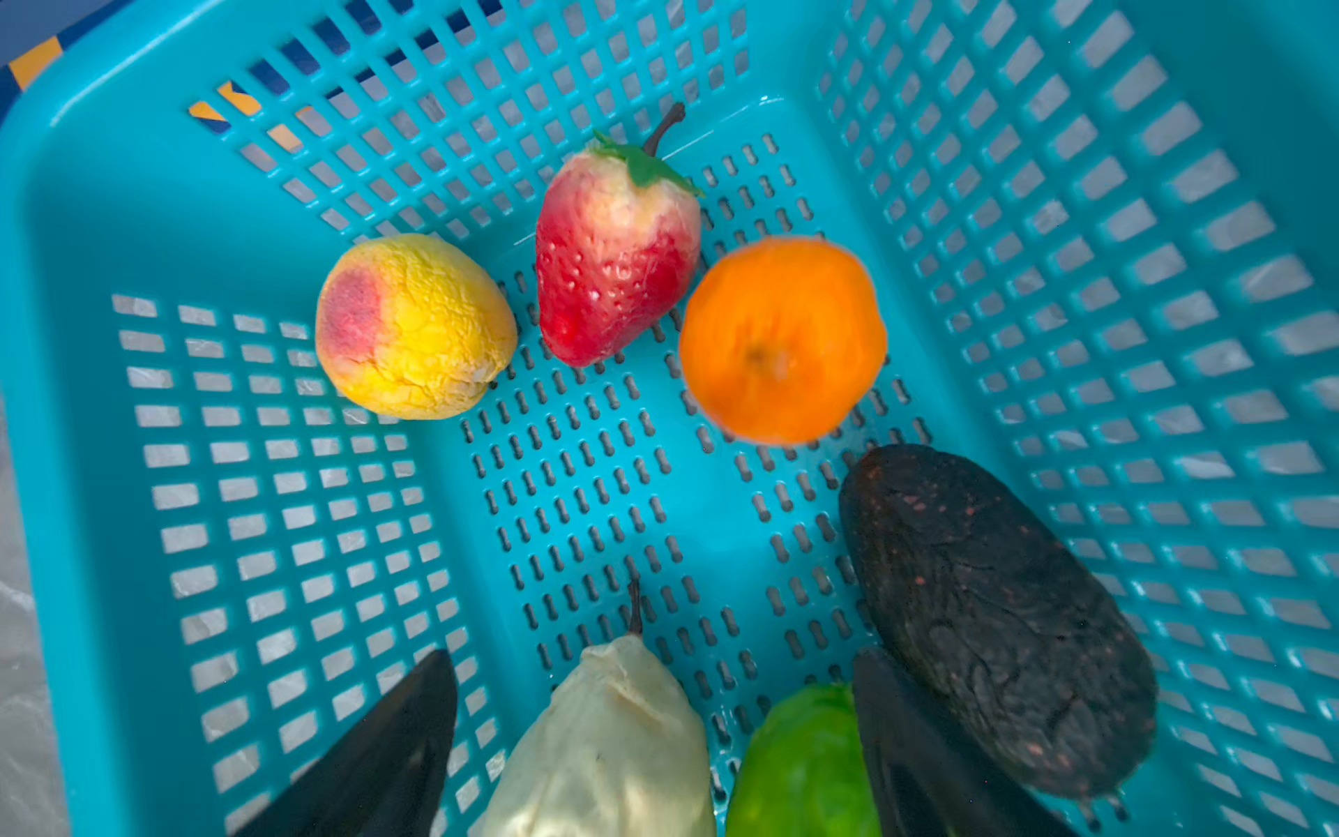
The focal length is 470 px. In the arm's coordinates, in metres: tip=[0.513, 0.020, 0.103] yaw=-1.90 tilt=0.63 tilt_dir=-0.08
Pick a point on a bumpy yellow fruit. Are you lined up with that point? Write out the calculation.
Bumpy yellow fruit: pixel (415, 323)
Spot straight below the gripper: (699, 590)
Error right in the picture ~ -0.085 m
Error up in the picture ~ 0.083 m
Picture right, in the arm's axes = (cos(yaw), sin(yaw)) = (cos(-1.90), sin(-1.90)) = (-0.323, -0.946)
Picture up, in the arm's axes = (-sin(yaw), cos(yaw)) = (0.946, -0.323)
Move = error right * picture right + error up * picture up = -0.085 * (-0.323, -0.946) + 0.083 * (0.946, -0.323) = (0.106, 0.054) m
Goal = tip + move = (0.513, 0.020) + (0.106, 0.054) = (0.619, 0.074) m
Length of the move = sqrt(0.106**2 + 0.054**2) = 0.119 m
Lined up (within 0.02 m)? 0.119 >= 0.02, so no
